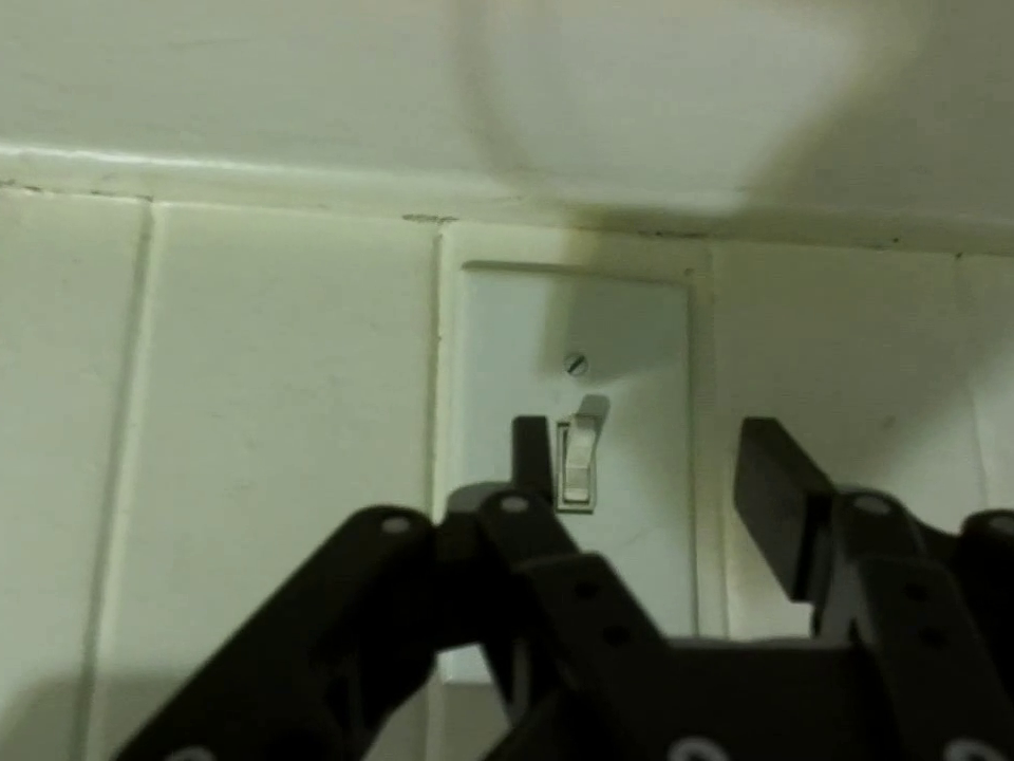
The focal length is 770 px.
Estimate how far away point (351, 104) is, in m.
0.219
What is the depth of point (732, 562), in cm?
22.1
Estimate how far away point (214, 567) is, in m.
0.202
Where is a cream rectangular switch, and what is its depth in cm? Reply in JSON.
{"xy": [571, 352], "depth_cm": 22.5}
